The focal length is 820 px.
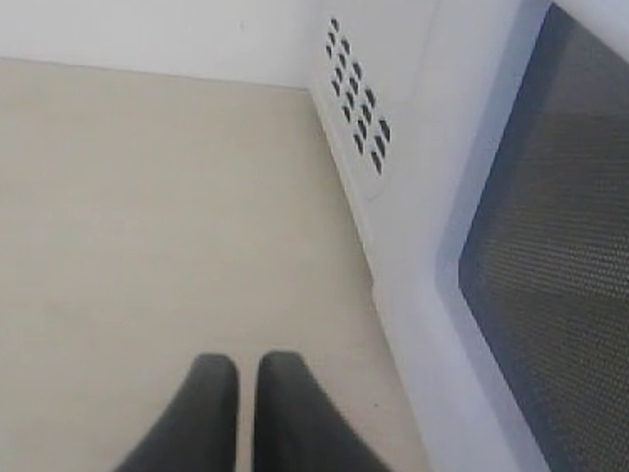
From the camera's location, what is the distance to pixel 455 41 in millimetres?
355

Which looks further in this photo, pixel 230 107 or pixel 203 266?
pixel 230 107

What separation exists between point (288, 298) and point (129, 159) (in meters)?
0.171

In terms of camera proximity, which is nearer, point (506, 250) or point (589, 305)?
point (589, 305)

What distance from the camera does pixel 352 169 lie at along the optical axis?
20.42 inches

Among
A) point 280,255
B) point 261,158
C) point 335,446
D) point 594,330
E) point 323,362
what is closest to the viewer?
point 335,446

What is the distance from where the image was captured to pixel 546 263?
0.297 m

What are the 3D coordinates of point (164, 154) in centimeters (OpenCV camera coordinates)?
(-10.4, -5.6, 56.5)

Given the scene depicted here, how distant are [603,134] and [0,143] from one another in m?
0.409

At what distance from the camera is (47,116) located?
0.583 m

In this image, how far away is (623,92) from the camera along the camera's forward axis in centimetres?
25.2

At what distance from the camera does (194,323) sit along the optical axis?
1.389ft

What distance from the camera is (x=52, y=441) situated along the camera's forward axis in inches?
13.59

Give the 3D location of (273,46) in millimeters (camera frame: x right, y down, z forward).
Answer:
(-33, -151, 650)

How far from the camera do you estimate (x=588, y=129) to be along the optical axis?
0.892ft

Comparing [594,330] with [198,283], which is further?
[198,283]

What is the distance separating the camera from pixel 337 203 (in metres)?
0.549

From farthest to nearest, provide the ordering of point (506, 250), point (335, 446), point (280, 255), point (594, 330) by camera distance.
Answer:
point (280, 255) → point (506, 250) → point (594, 330) → point (335, 446)

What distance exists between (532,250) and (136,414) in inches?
7.30

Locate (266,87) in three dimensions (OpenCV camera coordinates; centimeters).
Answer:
(-4.0, -12.4, 68.6)

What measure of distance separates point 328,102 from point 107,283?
22.5cm

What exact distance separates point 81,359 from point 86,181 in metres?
0.165

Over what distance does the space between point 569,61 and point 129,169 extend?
1.092 feet
